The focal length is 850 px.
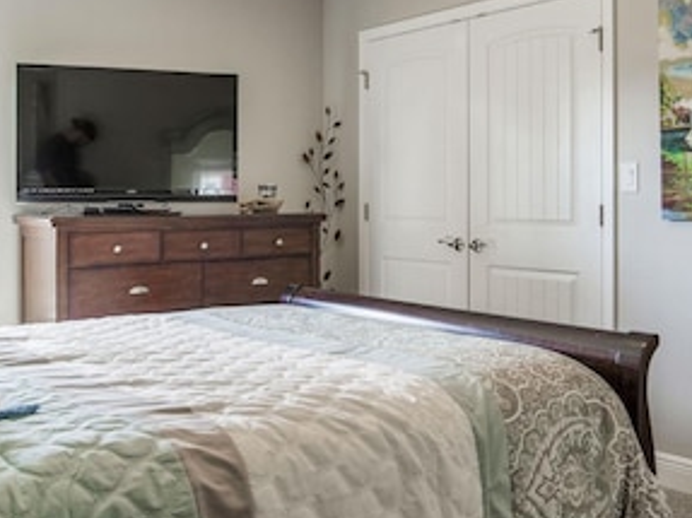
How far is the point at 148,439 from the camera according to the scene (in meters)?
1.41

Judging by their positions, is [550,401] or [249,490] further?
[550,401]

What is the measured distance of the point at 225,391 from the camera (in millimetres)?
1726

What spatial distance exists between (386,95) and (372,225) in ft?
2.39

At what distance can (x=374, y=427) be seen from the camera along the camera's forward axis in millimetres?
1604

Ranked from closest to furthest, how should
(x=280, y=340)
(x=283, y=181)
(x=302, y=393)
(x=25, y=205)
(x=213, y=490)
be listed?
(x=213, y=490) → (x=302, y=393) → (x=280, y=340) → (x=25, y=205) → (x=283, y=181)

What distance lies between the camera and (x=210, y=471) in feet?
4.57

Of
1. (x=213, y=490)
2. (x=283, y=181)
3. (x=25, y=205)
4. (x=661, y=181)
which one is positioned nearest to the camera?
(x=213, y=490)

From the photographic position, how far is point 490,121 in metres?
4.00

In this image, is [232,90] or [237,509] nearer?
[237,509]

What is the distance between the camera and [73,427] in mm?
1457

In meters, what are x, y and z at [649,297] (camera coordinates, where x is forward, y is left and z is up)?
(3.38, -1.22, -0.15)

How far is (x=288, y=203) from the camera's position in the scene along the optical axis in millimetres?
4854

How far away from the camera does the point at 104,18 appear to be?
13.5ft

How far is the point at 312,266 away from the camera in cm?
434

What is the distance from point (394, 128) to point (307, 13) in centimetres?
95

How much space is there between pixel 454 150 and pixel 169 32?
159 centimetres

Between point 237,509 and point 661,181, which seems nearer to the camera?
point 237,509

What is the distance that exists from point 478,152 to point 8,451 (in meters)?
3.07

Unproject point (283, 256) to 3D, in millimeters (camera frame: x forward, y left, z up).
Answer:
(4220, 310, 16)

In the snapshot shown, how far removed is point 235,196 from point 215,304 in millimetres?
733

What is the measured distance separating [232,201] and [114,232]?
36.7 inches

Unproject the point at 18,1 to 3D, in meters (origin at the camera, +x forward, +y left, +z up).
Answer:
(3.85, 1.50, 1.18)
